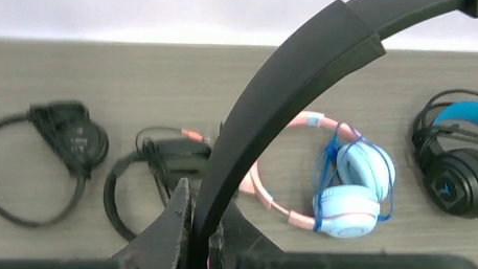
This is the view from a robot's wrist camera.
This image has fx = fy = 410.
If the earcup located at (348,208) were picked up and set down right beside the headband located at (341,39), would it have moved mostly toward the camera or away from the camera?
toward the camera
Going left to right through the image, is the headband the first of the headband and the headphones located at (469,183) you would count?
yes
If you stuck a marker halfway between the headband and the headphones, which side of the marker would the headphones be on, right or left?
right
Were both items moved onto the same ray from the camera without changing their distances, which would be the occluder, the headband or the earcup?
the headband
